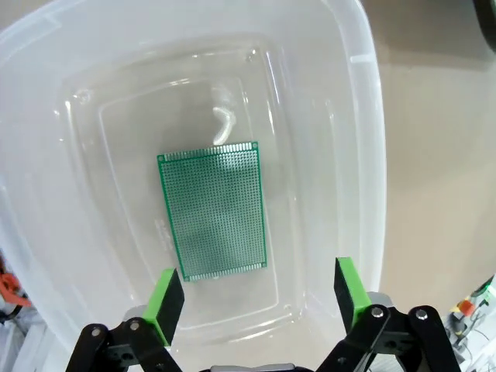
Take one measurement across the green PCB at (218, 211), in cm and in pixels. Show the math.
Real size ≈ 8.0 cm
Endpoints: (169, 219), (263, 204)
Size in the image = sqrt((263 - 169)^2 + (219 - 204)^2) = 95 px
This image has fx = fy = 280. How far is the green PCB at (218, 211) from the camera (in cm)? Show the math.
Depth = focal length * real size / size in the image = 280 * 8.0 / 95 = 23.6 cm
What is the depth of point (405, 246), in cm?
30.9
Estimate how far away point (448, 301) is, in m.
0.39
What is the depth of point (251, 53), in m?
0.20
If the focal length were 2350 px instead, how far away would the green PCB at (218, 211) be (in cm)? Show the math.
Depth = focal length * real size / size in the image = 2350 * 8.0 / 95 = 197.9 cm
